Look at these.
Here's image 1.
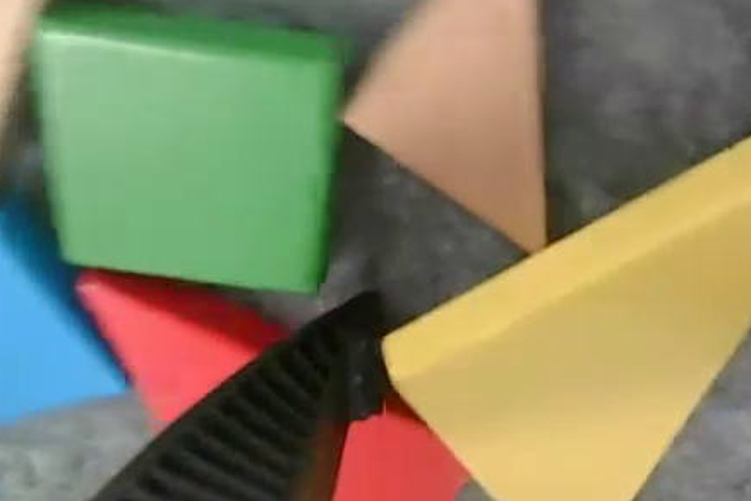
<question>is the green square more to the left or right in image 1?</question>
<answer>Left.</answer>
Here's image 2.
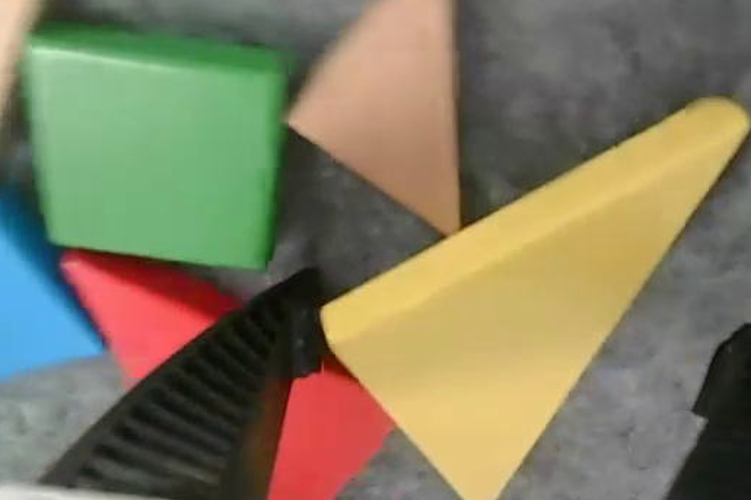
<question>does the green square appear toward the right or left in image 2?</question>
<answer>Left.</answer>
